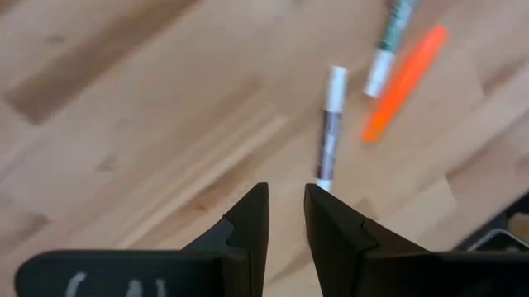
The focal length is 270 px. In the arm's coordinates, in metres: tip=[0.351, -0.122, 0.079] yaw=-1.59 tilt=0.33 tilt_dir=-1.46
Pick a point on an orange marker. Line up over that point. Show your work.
Orange marker: pixel (419, 61)
Spot straight below the gripper: (245, 147)
Gap right in the picture ≈ 0.118 m
Gap up in the picture ≈ 0.054 m
Picture right, in the arm's axes = (cos(yaw), sin(yaw)) = (cos(-1.59), sin(-1.59)) = (-0.019, -1.000)
Picture up, in the arm's axes = (-sin(yaw), cos(yaw)) = (1.000, -0.019)
Move = gap right × picture right + gap up × picture up = 0.118 × (-0.019, -1.000) + 0.054 × (1.000, -0.019) = (0.052, -0.119) m
Target = tip + move = (0.351, -0.122) + (0.052, -0.119) = (0.403, -0.241) m
Distance to move = √(0.052² + (-0.119)²) = 0.130 m
Lined up before the move (within 0.02 m)? 0.130 ≥ 0.02, so no
